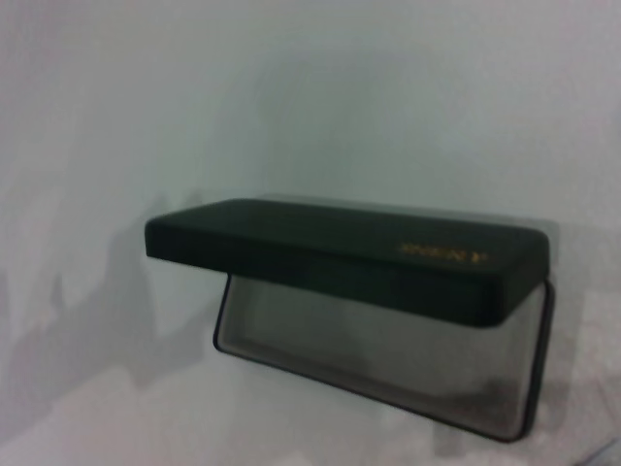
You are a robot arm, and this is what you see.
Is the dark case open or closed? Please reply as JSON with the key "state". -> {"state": "open"}
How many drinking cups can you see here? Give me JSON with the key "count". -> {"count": 0}
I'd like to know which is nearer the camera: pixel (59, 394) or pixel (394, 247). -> Pixel (394, 247)
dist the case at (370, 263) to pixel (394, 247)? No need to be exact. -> 2cm
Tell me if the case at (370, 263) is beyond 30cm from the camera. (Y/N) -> N
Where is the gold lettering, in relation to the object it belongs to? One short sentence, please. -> The gold lettering is on the dark green lid of the case.
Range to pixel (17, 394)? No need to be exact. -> 42cm
